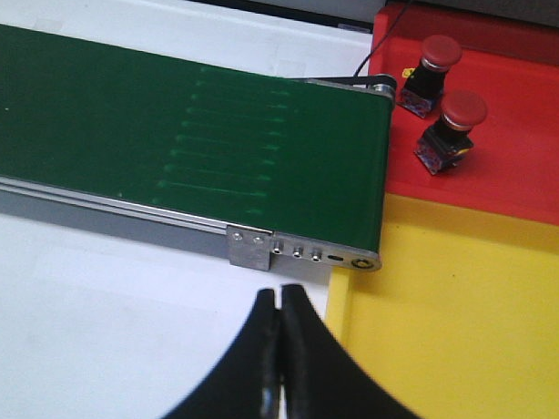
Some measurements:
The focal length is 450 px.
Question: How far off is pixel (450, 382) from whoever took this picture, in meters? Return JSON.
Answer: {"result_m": 0.342}

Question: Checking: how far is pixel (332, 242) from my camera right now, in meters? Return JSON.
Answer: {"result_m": 0.318}

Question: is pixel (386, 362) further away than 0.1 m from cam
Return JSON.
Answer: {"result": true}

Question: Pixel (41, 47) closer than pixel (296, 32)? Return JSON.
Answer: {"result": true}

